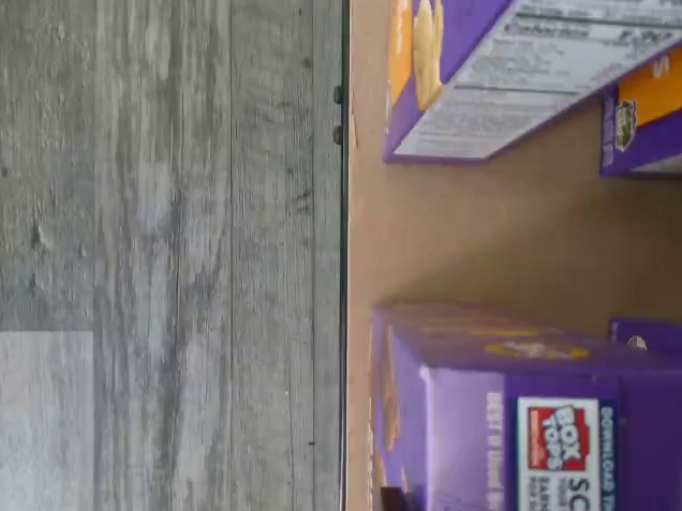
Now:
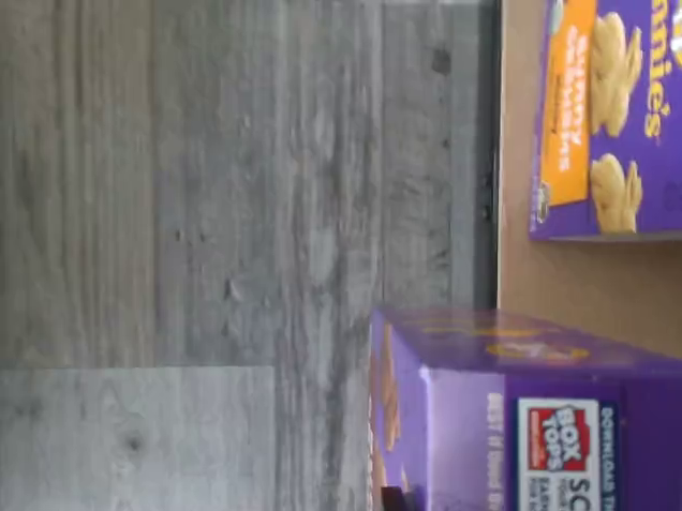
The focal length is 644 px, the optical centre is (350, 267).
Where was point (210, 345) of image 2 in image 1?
[13, 304]
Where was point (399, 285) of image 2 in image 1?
[251, 233]
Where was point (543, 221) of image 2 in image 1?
[389, 130]
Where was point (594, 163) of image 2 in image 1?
[415, 22]
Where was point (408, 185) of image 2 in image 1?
[261, 112]
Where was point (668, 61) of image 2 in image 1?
out of view
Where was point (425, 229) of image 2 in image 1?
[282, 165]
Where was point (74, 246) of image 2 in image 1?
out of view
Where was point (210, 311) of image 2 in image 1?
[13, 261]
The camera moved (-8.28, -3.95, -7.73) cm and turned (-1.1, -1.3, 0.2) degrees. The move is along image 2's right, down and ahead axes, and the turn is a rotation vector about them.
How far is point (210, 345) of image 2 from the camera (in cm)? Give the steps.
Same point in image 1: (13, 304)
Lens distortion: small
Without the rotation = (13, 304) rotated by (1.1, 1.3, -0.2) degrees = (32, 292)
Disparity in x = 32 - 210 = -178 px
Pixels from centre = 32 - 350 = -318 px
Depth = (focal length * move right - pixels from centre * move ahead) / disparity = (644 * (-8.28) - (-318) * (-7.73)) / (-178) = (-5332.32 - 2458.14) / (-178) = -7790.46 / (-178) = 43.8 cm
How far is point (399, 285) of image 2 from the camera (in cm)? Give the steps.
Same point in image 1: (251, 233)
Lens distortion: small
Without the rotation = (251, 233) rotated by (1.1, 1.3, -0.2) degrees = (266, 221)
Disparity in x = 266 - 399 = -133 px
Pixels from centre = 266 - 350 = -84 px
Depth = (focal length * move right - pixels from centre * move ahead) / disparity = (644 * (-8.28) - (-84) * (-7.73)) / (-133) = (-5332.32 - 649.32) / (-133) = -5981.64 / (-133) = 45.0 cm
